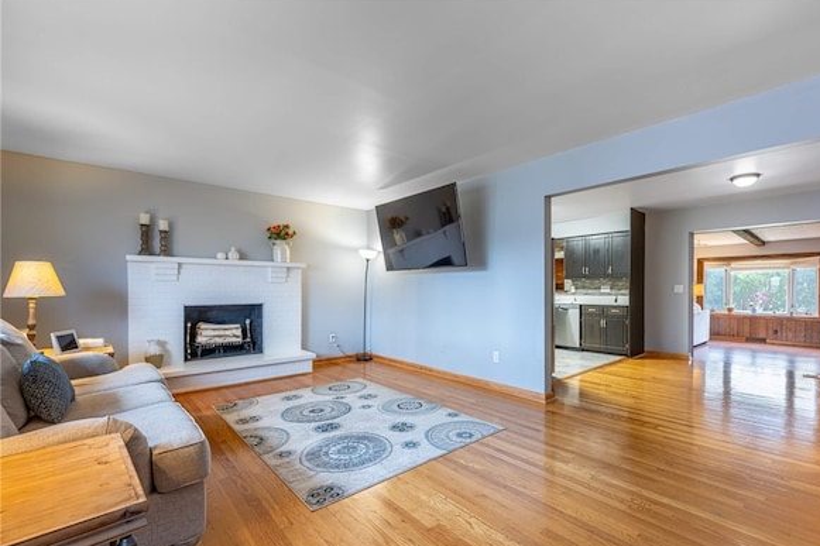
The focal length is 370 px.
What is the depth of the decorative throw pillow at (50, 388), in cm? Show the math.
Opposite edges: (47, 356), (47, 422)
Physical size ≈ 30.8 cm
Size in pixels = 422 − 356 = 66 px
Distance from the camera = focal length × physical size / size in pixels = 370 × 30.8 / 66 = 172.7 cm
